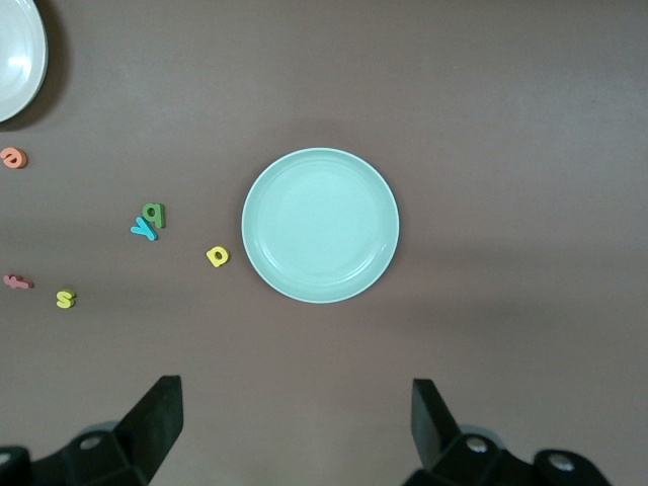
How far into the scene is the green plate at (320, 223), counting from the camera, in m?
0.513 meters
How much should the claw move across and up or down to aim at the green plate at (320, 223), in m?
0.006 meters to the right, then 0.047 meters up
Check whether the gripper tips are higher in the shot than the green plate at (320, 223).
no
